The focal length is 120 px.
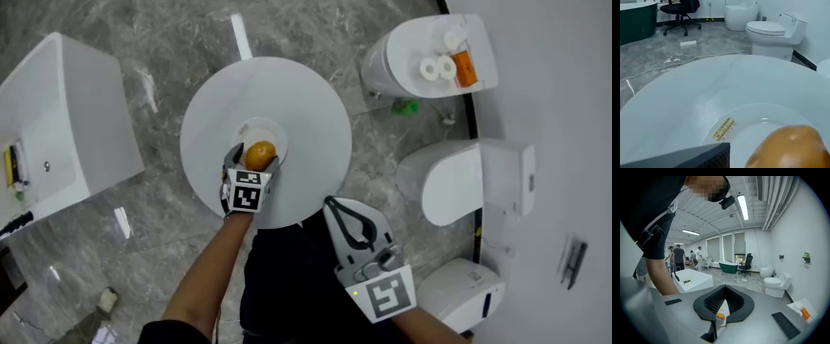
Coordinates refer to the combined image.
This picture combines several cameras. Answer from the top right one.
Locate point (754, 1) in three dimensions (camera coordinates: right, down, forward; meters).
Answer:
(0.410, -1.561, 2.069)

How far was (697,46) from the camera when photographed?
5.957ft

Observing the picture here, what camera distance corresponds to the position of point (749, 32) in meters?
1.279

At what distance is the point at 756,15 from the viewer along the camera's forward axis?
7.306 feet

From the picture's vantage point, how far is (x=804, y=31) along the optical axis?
1.192 meters

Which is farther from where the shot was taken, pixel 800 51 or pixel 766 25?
pixel 800 51

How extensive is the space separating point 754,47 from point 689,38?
3.644 feet

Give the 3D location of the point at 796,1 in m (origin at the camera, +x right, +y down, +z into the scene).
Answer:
(0.911, -1.243, 1.394)

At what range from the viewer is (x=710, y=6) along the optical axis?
100.36 inches

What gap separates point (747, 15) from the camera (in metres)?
2.149

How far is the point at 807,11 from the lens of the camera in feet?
4.094

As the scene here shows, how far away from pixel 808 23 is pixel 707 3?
209.1 centimetres

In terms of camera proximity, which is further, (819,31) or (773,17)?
(773,17)

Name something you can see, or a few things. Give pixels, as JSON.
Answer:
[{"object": "plate", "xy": [759, 123]}]

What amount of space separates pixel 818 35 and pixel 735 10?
1538 millimetres

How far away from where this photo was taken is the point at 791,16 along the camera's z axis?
1221 mm

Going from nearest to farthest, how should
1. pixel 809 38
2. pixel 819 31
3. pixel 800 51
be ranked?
pixel 819 31 < pixel 809 38 < pixel 800 51

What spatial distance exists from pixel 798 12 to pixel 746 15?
100.6 cm
